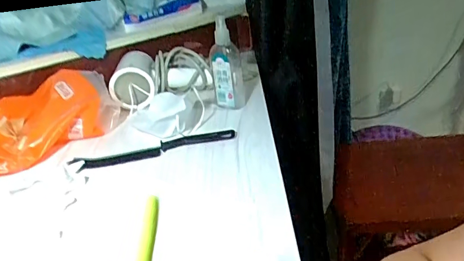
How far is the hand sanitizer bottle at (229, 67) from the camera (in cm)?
61.5
